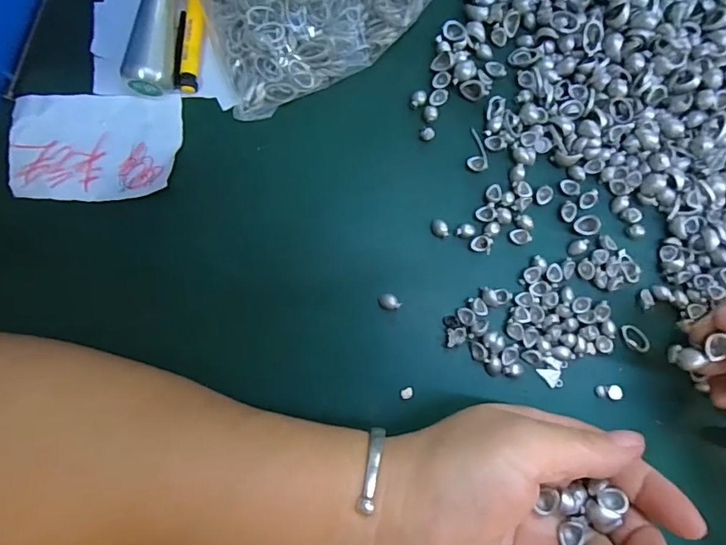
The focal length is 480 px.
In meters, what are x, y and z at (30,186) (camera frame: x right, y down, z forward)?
(-0.152, -0.040, 0.224)

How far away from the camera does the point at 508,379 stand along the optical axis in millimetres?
236

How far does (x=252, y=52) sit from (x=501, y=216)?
14.6 centimetres

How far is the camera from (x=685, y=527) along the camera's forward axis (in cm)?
18.2

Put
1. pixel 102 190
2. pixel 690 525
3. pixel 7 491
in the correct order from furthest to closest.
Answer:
pixel 102 190, pixel 690 525, pixel 7 491

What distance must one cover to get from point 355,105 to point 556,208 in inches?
4.59

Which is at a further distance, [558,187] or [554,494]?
[558,187]

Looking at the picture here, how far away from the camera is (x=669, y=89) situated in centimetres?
24.5

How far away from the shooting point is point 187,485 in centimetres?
16.5

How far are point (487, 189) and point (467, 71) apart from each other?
0.062 metres

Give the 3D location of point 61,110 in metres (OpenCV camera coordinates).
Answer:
(-0.142, -0.077, 0.230)

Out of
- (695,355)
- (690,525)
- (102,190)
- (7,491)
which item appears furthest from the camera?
(102,190)

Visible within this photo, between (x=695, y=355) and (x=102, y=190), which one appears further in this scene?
(x=102, y=190)

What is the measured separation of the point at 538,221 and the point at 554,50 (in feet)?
0.301

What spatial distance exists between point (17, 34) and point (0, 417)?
0.577 feet

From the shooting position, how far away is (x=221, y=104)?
23.8 cm

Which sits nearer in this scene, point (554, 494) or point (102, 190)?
point (554, 494)

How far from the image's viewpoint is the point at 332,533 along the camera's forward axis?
176 millimetres

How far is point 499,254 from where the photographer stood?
243 mm

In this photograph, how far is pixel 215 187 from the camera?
23.5 centimetres

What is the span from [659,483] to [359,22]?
244 millimetres

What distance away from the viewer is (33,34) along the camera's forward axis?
0.763ft

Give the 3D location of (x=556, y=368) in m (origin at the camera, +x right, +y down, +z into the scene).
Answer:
(0.096, 0.048, 0.238)
